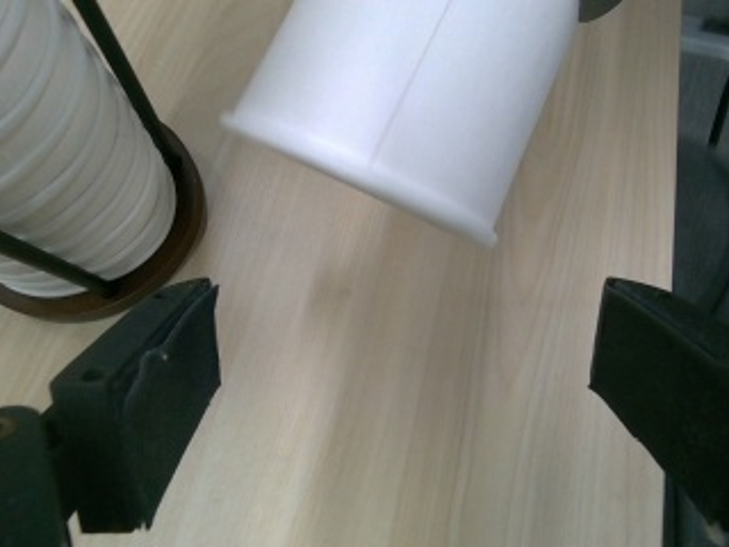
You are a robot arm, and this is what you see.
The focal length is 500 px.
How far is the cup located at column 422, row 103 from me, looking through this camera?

Roughly 0.105 m.

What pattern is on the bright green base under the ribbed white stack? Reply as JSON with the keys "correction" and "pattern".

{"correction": "The base is dark brown, not bright green.", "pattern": "none visible"}

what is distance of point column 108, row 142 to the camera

Approximately 0.164 m.

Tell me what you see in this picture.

A smooth white cup-like object with a rolled rim is above a light wood-grain surface, with a ribbed white stack in a round dark holder at the left and black gripper jaws on both sides.

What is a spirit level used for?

It is used to check whether a surface is truly horizontal or vertical.

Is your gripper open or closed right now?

It is open, with a wide gap between the two jaws.

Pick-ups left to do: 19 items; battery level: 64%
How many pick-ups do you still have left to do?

There are 19 items left to pick up.

